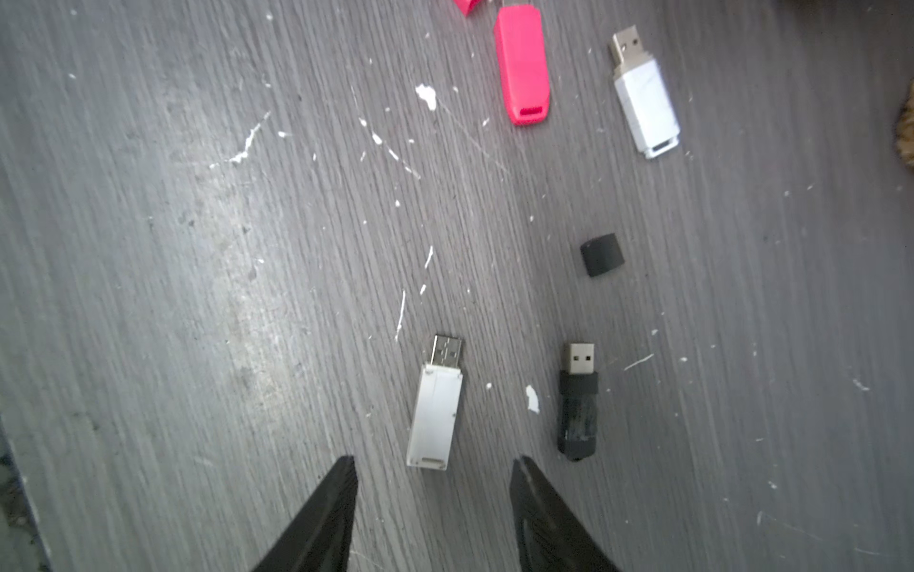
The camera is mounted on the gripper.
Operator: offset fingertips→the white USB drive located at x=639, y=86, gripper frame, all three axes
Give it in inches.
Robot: Right 3.5 in, up 3.9 in and forward 4.1 in
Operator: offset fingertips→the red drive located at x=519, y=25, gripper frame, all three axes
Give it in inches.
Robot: Right 1.3 in, up 4.7 in and forward 4.1 in
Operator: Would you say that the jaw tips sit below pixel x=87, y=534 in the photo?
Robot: No
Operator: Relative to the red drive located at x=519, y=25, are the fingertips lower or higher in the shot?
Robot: Lower
